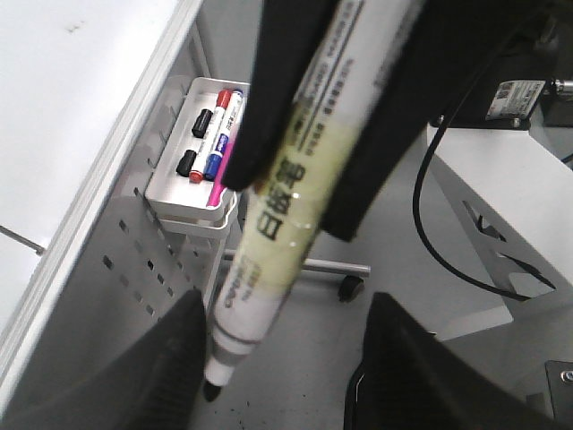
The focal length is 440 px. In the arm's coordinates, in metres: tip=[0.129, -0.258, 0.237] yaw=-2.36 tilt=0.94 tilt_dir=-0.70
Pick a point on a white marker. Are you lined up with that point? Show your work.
White marker: at (278, 225)
Spot straight below the gripper: (285, 322)
Gap right in the picture ≈ 0.001 m
Gap up in the picture ≈ 0.011 m
Picture right, in the arm's axes = (cos(yaw), sin(yaw)) = (cos(-2.36), sin(-2.36)) = (-0.710, -0.704)
Picture up, in the arm's axes = (-sin(yaw), cos(yaw)) = (0.704, -0.710)
Move = gap right × picture right + gap up × picture up = 0.001 × (-0.710, -0.704) + 0.011 × (0.704, -0.710) = (0.007, -0.009) m
Goal = tip + move = (0.129, -0.258) + (0.007, -0.009) = (0.136, -0.267) m
Length of the move = √(0.007² + (-0.009)²) = 0.011 m
Lined up (within 0.02 m)? 0.011 < 0.02, so yes
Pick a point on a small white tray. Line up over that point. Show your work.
Small white tray: at (183, 190)
Spot straight below the gripper: (285, 322)
Gap right in the picture ≈ -0.147 m
Gap up in the picture ≈ 0.250 m
Picture right, in the arm's axes = (cos(yaw), sin(yaw)) = (cos(-2.36), sin(-2.36)) = (-0.710, -0.704)
Picture up, in the arm's axes = (-sin(yaw), cos(yaw)) = (0.704, -0.710)
Move = gap right × picture right + gap up × picture up = -0.147 × (-0.710, -0.704) + 0.250 × (0.704, -0.710) = (0.280, -0.074) m
Goal = tip + move = (0.129, -0.258) + (0.280, -0.074) = (0.409, -0.332) m
Length of the move = √(0.280² + (-0.074)²) = 0.290 m
Already lined up (within 0.02 m)? 0.290 ≥ 0.02, so no
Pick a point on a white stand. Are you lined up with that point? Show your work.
White stand: at (501, 198)
Spot straight below the gripper: (285, 322)
Gap right in the picture ≈ 0.190 m
Gap up in the picture ≈ 0.209 m
Picture right, in the arm's axes = (cos(yaw), sin(yaw)) = (cos(-2.36), sin(-2.36)) = (-0.710, -0.704)
Picture up, in the arm's axes = (-sin(yaw), cos(yaw)) = (0.704, -0.710)
Move = gap right × picture right + gap up × picture up = 0.190 × (-0.710, -0.704) + 0.209 × (0.704, -0.710) = (0.012, -0.282) m
Goal = tip + move = (0.129, -0.258) + (0.012, -0.282) = (0.141, -0.540) m
Length of the move = √(0.012² + (-0.282)²) = 0.282 m
Lined up (within 0.02 m)? 0.282 ≥ 0.02, so no
